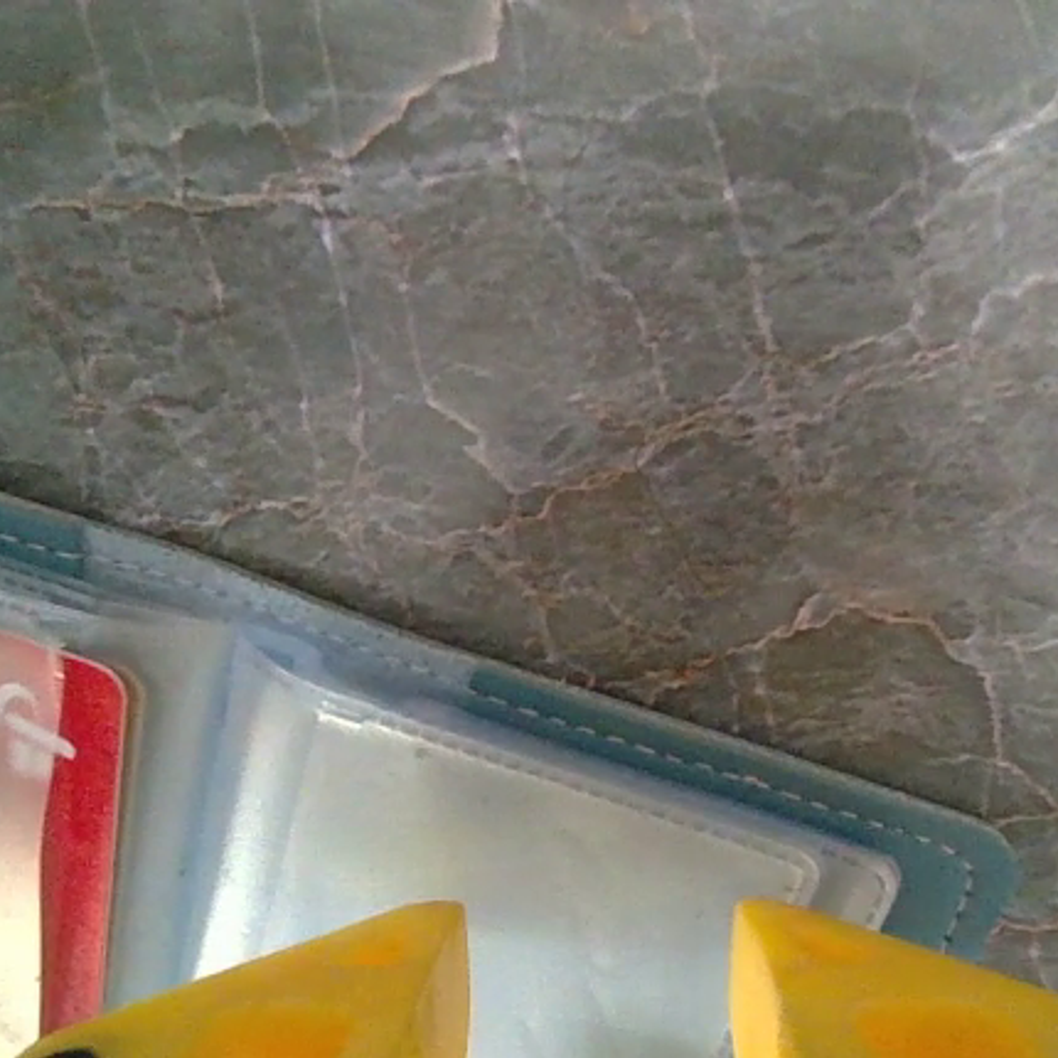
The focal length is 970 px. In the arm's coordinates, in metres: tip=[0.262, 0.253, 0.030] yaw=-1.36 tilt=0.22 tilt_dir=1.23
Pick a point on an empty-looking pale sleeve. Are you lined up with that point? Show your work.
Empty-looking pale sleeve: pixel (562, 862)
Where the gripper would land: (618, 874)
Offset right in the image ~ -0.006 m
Offset up in the image ~ 0.000 m
Image right, in the arm's axes = (cos(yaw), sin(yaw)) = (cos(-1.36), sin(-1.36)) = (0.209, -0.978)
Image up, in the arm's axes = (-sin(yaw), cos(yaw)) = (0.978, 0.209)
Move = offset right * image right + offset up * image up = -0.006 * (0.209, -0.978) + 0.000 * (0.978, 0.209) = (-0.001, 0.006) m
Goal = tip + move = (0.262, 0.253) + (-0.001, 0.006) = (0.261, 0.259) m
Length of the move = sqrt((-0.001)**2 + 0.006**2) = 0.006 m
Lined up (within 0.02 m)? 0.006 < 0.02, so yes
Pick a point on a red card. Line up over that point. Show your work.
Red card: pixel (89, 813)
Where the gripper would land: (618, 874)
Offset right in the image ~ -0.057 m
Offset up in the image ~ 0.005 m
Image right, in the arm's axes = (cos(yaw), sin(yaw)) = (cos(-1.36), sin(-1.36)) = (0.209, -0.978)
Image up, in the arm's axes = (-sin(yaw), cos(yaw)) = (0.978, 0.209)
Move = offset right * image right + offset up * image up = -0.057 * (0.209, -0.978) + 0.005 * (0.978, 0.209) = (-0.007, 0.057) m
Goal = tip + move = (0.262, 0.253) + (-0.007, 0.057) = (0.255, 0.310) m
Length of the move = sqrt((-0.007)**2 + 0.057**2) = 0.057 m
Lined up before the move (within 0.02 m)? 0.057 >= 0.02, so no
